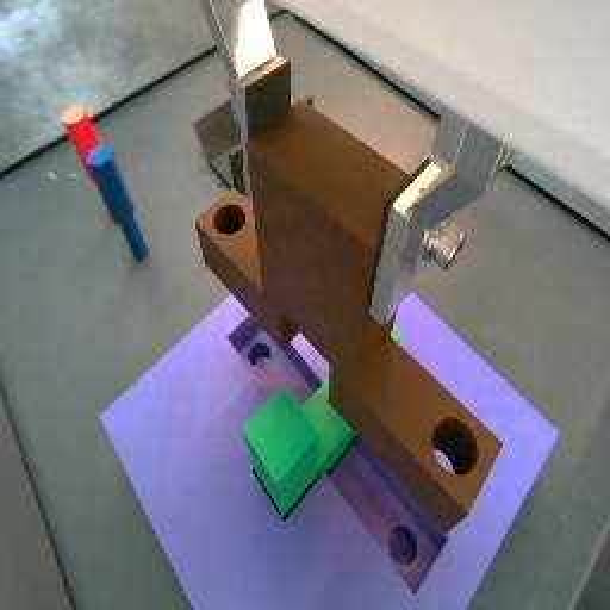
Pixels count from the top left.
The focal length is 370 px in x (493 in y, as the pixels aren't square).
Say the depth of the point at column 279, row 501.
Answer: Roughly 21.3 centimetres.
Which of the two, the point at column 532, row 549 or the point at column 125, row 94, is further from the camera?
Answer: The point at column 125, row 94.
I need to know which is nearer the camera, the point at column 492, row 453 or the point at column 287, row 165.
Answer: The point at column 287, row 165.
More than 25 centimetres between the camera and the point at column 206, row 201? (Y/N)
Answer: Y.
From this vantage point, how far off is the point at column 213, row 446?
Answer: Roughly 25.5 centimetres.
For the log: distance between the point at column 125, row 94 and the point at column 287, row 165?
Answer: Roughly 49.2 centimetres.
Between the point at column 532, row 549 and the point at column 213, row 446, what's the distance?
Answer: Roughly 23.8 centimetres.
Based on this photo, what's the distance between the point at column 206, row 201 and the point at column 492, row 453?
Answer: Roughly 36.5 centimetres.
